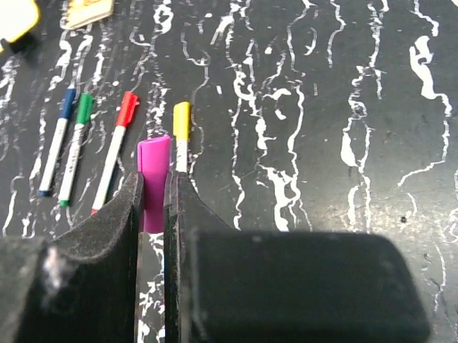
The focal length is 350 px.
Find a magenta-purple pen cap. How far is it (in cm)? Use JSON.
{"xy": [154, 151], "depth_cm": 14.1}
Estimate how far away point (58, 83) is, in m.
0.489
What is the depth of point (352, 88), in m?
0.283
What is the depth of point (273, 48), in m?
0.331
